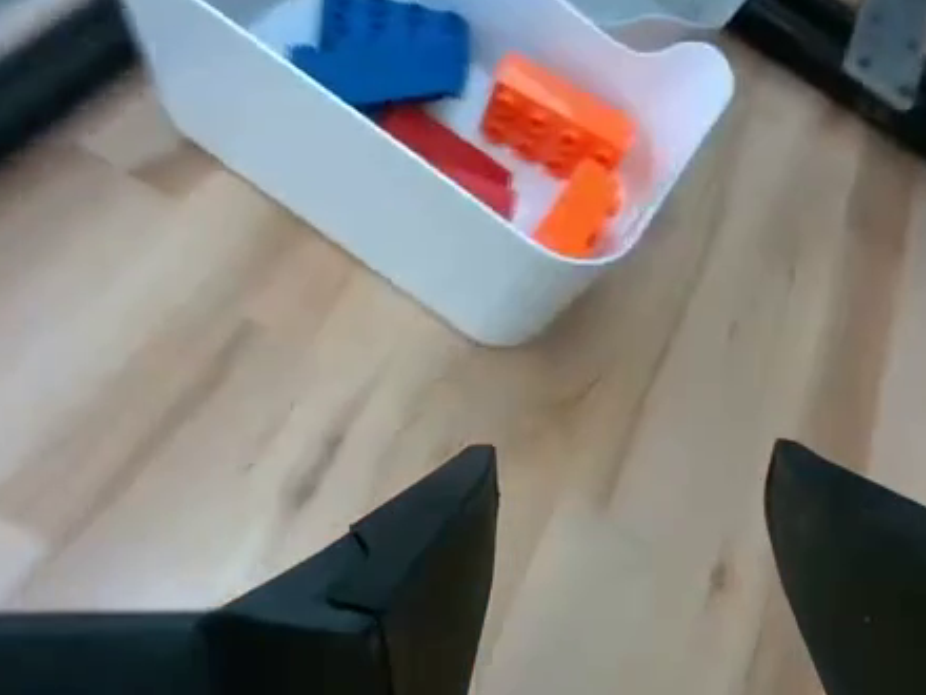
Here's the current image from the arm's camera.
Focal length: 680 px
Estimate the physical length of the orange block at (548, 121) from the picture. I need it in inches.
approximately 2.4 in

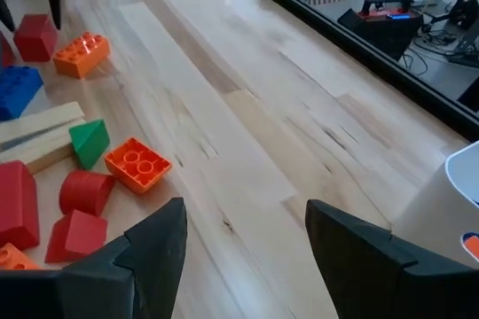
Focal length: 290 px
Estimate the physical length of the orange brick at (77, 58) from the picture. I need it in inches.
approximately 2.6 in

